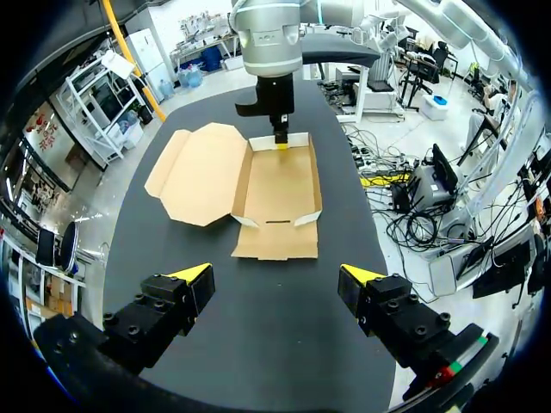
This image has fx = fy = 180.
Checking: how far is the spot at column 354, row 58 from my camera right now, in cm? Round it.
approx. 93 cm

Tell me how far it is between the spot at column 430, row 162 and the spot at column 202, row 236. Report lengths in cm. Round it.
approx. 174 cm

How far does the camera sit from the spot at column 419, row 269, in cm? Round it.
approx. 75 cm

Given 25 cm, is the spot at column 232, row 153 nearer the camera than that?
no

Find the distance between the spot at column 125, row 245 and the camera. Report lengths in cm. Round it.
approx. 35 cm

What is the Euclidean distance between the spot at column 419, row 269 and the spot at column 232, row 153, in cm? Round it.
approx. 111 cm

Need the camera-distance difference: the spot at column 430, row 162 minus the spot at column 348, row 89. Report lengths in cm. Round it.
approx. -48 cm

